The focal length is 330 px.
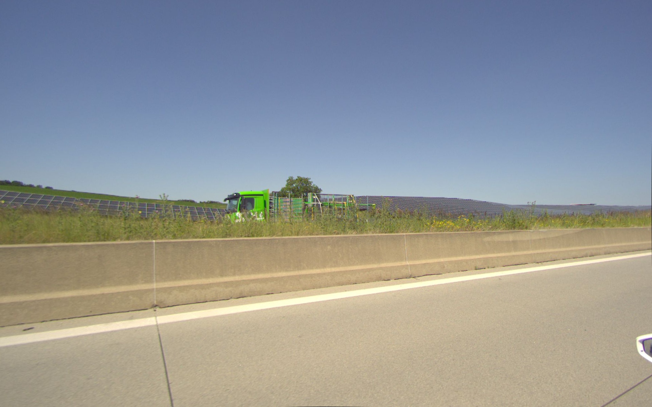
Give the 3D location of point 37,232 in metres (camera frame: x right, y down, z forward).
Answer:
(-4.13, 0.36, 4.75)

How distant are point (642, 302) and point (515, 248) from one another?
4.21 meters

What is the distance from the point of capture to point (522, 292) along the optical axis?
5.95 m

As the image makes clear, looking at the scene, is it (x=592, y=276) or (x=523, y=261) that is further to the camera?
(x=523, y=261)

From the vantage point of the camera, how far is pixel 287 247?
6090 millimetres

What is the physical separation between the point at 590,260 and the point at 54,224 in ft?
43.0

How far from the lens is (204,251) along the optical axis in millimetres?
5297

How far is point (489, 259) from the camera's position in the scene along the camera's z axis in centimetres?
885

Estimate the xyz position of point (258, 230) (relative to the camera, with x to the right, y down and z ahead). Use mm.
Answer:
(-1337, 450, 6420)

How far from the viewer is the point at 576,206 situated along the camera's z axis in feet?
51.4

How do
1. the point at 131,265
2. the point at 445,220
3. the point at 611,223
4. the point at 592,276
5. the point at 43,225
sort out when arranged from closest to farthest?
the point at 131,265 < the point at 43,225 < the point at 592,276 < the point at 445,220 < the point at 611,223

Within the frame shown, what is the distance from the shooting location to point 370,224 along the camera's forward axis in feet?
28.2

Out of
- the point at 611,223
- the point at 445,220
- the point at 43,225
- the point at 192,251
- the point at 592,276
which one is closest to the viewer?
the point at 192,251

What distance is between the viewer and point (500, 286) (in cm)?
638

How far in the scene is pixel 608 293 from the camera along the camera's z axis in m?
5.96

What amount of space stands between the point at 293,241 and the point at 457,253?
4.50 meters

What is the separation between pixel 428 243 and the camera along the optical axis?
7.89 m

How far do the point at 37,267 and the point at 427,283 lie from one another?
6108 mm

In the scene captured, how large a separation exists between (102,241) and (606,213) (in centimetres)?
2044

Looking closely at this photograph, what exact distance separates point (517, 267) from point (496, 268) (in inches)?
24.1

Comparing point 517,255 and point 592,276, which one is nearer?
point 592,276

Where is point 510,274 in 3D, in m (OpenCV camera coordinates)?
(4.08, 1.48, 7.52)
